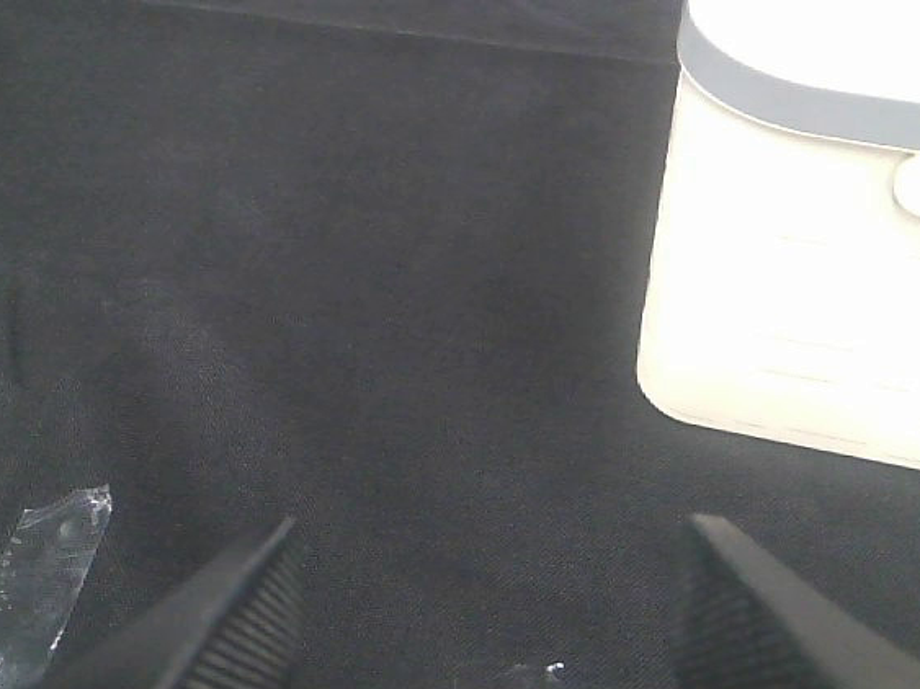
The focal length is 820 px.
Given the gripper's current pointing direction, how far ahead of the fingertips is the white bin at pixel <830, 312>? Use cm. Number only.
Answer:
21.8
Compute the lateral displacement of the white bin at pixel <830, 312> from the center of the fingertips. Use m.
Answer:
right: 0.145
